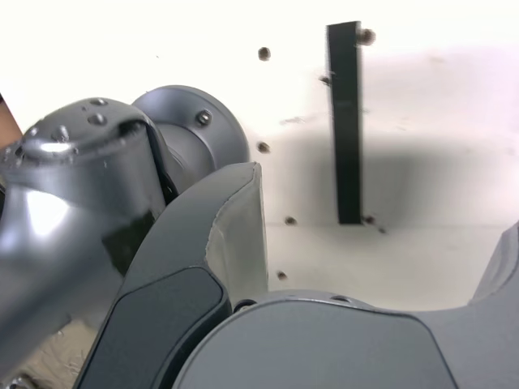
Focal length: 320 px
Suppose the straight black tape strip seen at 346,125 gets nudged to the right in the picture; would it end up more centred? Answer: no
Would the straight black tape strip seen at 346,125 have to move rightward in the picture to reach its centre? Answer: no
